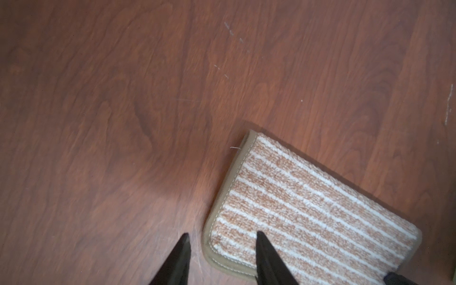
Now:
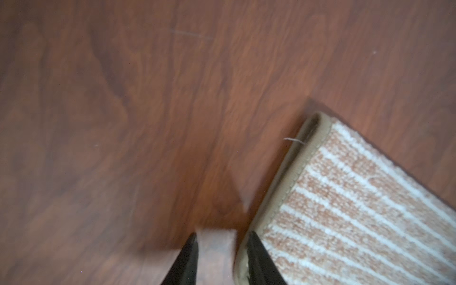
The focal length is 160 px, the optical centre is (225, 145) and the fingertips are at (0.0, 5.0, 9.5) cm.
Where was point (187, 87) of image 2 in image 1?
[185, 128]
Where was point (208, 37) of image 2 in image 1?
[197, 101]
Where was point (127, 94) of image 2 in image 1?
[152, 134]
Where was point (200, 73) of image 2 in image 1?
[193, 120]
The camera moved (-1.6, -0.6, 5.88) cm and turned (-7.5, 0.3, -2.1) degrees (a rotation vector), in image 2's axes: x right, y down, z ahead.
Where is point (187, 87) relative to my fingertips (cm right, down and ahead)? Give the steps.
Same point in image 1: (185, 128)
Lens distortion: small
With the camera's turn undone = (185, 128) rotated by (7.5, -0.3, 2.1) degrees = (184, 105)
Disparity in y = 105 - 87 = 18 px
Pixels from centre = 105 - 145 = -40 px
Depth = (focal length * move down - pixels from centre * move ahead) / disparity = (160 * (-0.6) - (-40) * 5.88) / 18 = (-96 - (-235.2)) / 18 = 139.2 / 18 = 7.7 cm
Right of the camera ≈ -1.8 cm
Down from the camera ≈ -2.6 cm
From the fingertips = (right, down, depth) - fingertips = (-1.8, -2.6, 7.7) - (0.0, 5.0, 9.5) = (-1.8, -7.6, -1.8) cm
Is that point where the fingertips would close? no
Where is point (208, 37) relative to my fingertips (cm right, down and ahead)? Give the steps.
Same point in image 1: (197, 101)
Lens distortion: small
With the camera's turn undone = (197, 101) rotated by (7.5, -0.3, 2.1) degrees = (197, 76)
Disparity in y = 76 - 37 = 39 px
Pixels from centre = 76 - 145 = -69 px
Depth = (focal length * move down - pixels from centre * move ahead) / disparity = (160 * (-0.6) - (-69) * 5.88) / 39 = (-96 - (-405.72)) / 39 = 309.72 / 39 = 7.9 cm
Right of the camera ≈ -0.8 cm
Down from the camera ≈ -5.1 cm
From the fingertips = (right, down, depth) - fingertips = (-0.8, -5.1, 7.9) - (0.0, 5.0, 9.5) = (-0.8, -10.1, -1.6) cm
Is that point where the fingertips would close? no
